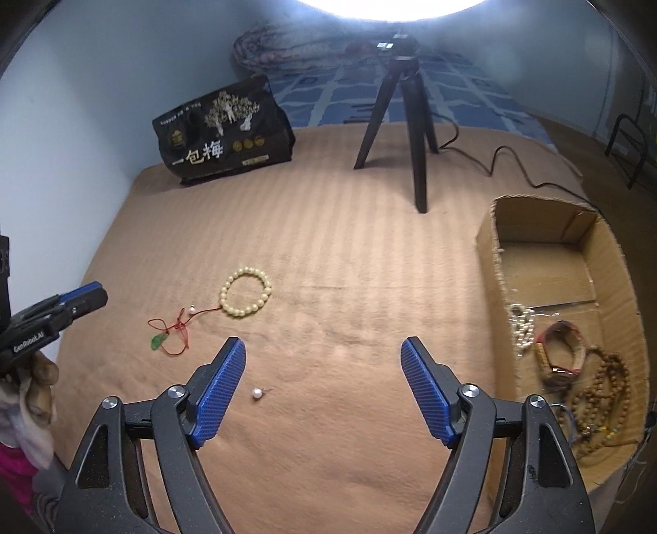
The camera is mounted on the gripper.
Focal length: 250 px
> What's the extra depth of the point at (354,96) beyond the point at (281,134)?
The gap is 181 mm.
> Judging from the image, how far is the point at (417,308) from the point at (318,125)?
It's about 419 mm.
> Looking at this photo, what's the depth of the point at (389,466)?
149 mm, roughly.
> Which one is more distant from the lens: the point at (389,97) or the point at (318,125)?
Probably the point at (318,125).
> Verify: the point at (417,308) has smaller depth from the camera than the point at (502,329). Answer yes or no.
No.
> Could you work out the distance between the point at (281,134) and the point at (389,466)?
I'd say 423 mm.
